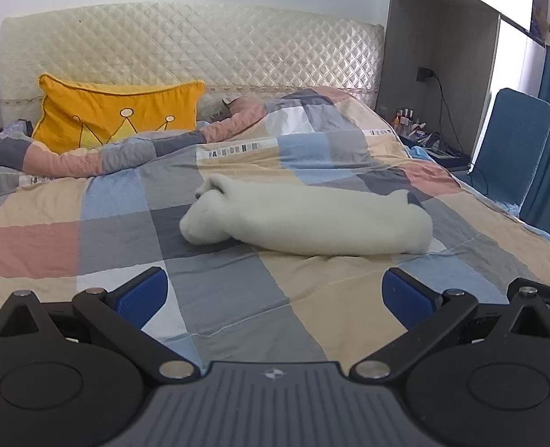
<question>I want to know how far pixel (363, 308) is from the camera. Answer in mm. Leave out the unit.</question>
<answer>507</answer>
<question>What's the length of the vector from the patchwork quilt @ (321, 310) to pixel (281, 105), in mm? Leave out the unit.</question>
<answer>830</answer>
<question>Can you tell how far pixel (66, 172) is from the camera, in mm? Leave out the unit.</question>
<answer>779</answer>
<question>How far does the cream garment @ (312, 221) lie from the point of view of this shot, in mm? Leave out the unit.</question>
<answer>609</answer>
